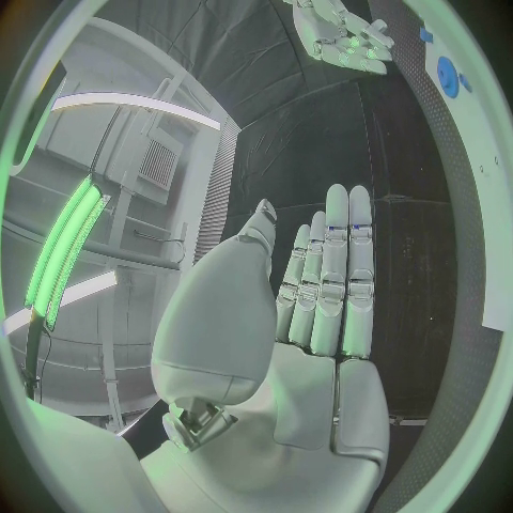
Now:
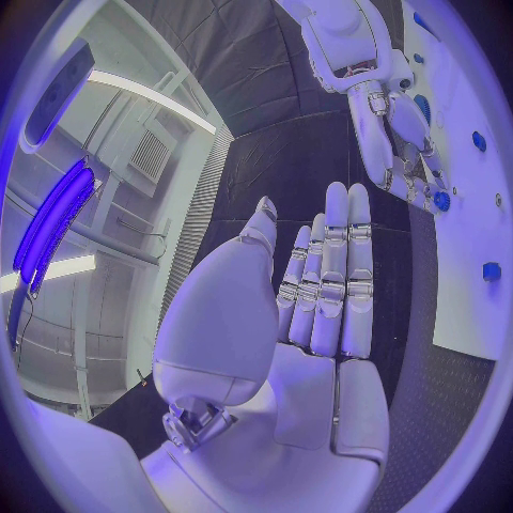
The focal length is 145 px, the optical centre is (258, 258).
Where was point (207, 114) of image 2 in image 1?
[210, 112]
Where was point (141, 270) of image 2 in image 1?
[163, 278]
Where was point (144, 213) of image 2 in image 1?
[160, 221]
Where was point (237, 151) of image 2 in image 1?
[246, 141]
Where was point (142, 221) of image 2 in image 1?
[159, 229]
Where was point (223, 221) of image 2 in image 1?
[240, 216]
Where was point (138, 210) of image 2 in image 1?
[153, 219]
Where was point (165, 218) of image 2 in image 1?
[181, 222]
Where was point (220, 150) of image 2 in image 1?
[228, 144]
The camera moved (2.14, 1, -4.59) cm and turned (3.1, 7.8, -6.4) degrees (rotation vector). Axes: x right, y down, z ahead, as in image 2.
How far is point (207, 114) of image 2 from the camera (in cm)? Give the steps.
Match in image 1: (210, 112)
Lens distortion: too large to triangulate
Depth by eye ≈ 205.1 cm
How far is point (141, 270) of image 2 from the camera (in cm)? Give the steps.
Match in image 1: (163, 278)
Lens distortion: too large to triangulate
Depth by eye ≈ 150.9 cm
